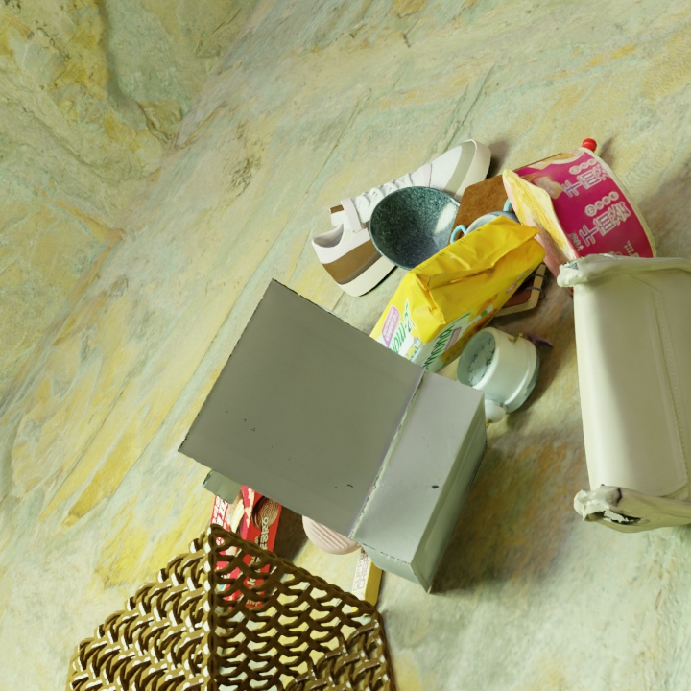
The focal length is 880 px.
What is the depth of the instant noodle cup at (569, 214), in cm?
86.4
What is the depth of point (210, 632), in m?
1.048
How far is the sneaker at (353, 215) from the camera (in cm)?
124.1
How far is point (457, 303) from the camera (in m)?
0.870
